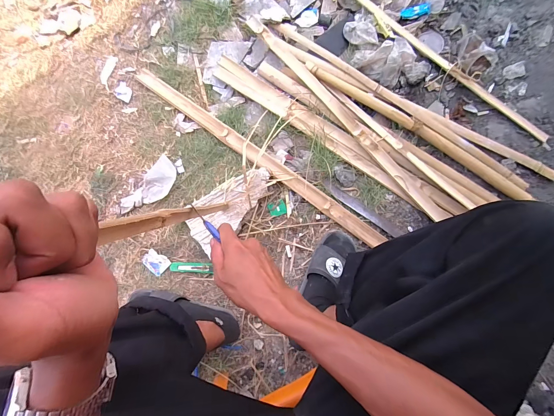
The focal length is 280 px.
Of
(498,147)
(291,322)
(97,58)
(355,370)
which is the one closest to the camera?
(355,370)

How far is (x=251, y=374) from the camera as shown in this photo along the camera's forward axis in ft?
2.05

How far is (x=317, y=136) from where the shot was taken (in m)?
0.69

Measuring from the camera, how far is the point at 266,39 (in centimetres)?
72.9

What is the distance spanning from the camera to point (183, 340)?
0.43 metres

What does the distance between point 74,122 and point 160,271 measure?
1.496ft

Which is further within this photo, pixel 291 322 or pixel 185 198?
pixel 185 198

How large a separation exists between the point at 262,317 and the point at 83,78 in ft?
2.73

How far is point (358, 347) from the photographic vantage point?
0.27 m

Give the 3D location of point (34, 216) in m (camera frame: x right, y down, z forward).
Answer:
(-0.098, 0.003, 0.112)

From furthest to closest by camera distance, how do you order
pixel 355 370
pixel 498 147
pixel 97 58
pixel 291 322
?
pixel 97 58 → pixel 498 147 → pixel 291 322 → pixel 355 370

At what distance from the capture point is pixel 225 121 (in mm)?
726

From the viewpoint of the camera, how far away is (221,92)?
753 millimetres

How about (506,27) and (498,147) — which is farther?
(506,27)

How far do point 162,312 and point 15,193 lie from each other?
1.263ft

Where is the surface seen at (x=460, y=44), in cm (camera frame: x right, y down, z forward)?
(49.4, -43.9, 74.6)

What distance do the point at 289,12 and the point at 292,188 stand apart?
0.52 m

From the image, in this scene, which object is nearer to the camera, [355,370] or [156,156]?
[355,370]

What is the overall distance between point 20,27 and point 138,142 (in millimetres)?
488

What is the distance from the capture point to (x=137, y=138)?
0.73m

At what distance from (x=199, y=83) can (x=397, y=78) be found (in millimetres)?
533

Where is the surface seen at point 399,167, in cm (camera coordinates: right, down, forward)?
(29.8, -9.8, 67.7)

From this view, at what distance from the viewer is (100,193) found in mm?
703
